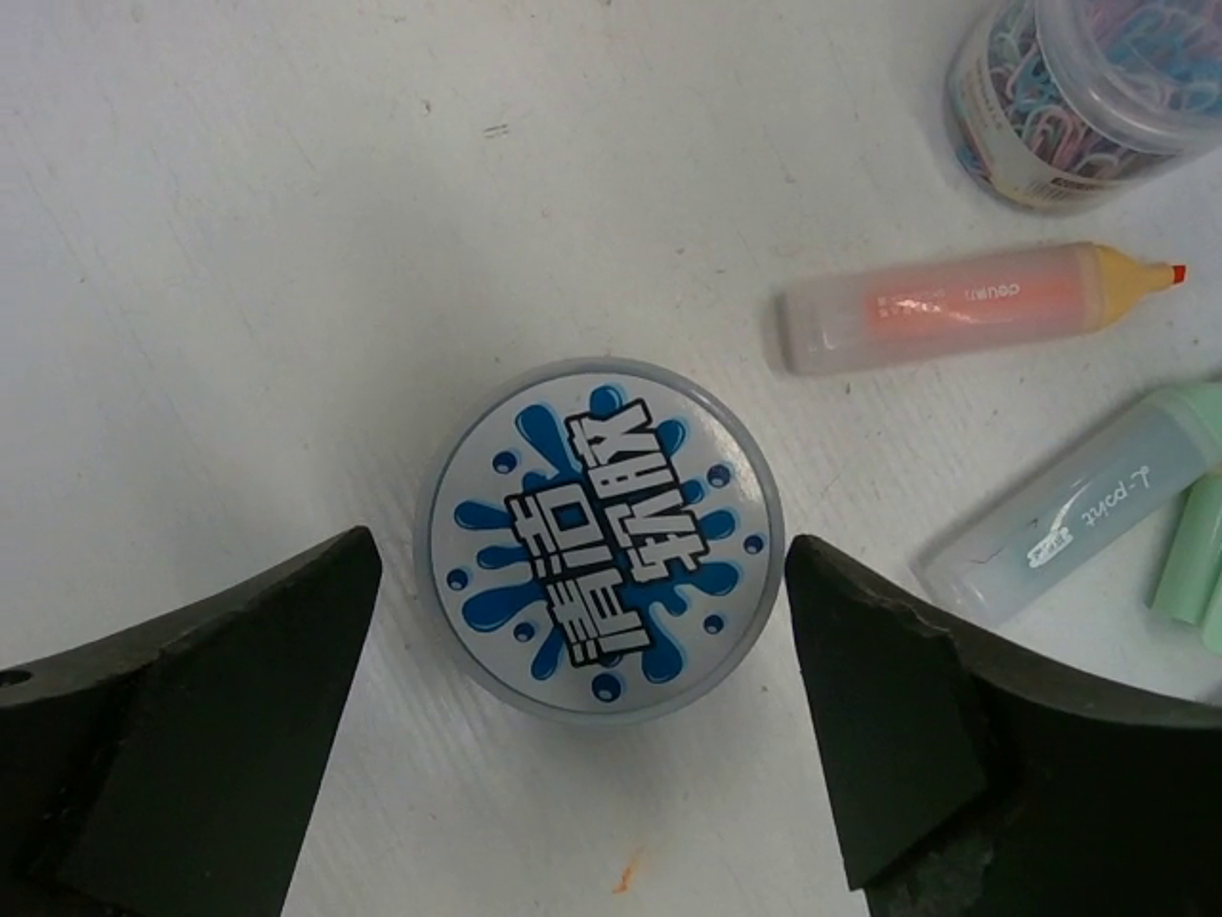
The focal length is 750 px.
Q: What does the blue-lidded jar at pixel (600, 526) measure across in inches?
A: About 2.5 in.
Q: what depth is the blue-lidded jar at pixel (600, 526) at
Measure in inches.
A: About 5.0 in.
